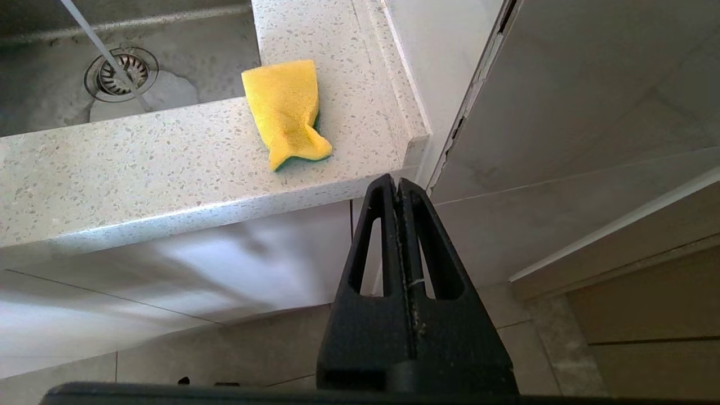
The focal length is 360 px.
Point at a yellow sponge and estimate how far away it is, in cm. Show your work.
Position in the image: (281, 85)
Endpoints: (255, 121), (318, 106)
Apparent size = sqrt((318 - 255)^2 + (121 - 106)^2) = 65 px
True size: about 4.9 cm
Depth = focal length * true size / apparent size = 360 * 4.9 / 65 = 27.1 cm
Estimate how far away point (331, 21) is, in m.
0.331
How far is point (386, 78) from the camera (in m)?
0.296
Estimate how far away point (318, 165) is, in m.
0.269
